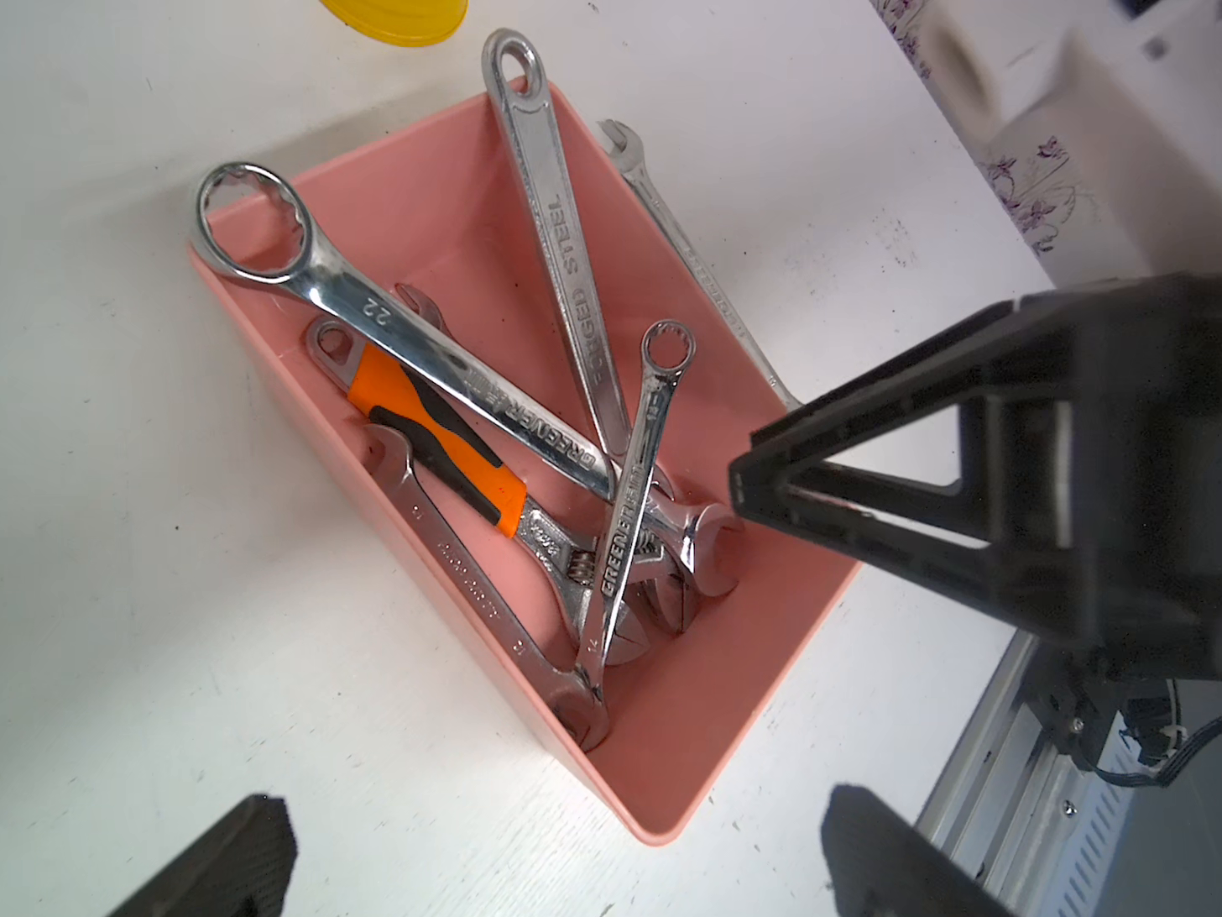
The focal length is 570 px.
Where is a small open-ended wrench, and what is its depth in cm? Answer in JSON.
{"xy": [563, 690], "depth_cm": 25.2}
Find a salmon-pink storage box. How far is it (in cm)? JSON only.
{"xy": [417, 204], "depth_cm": 23.9}
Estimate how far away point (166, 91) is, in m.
0.25
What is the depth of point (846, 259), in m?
0.41
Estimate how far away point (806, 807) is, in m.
0.30
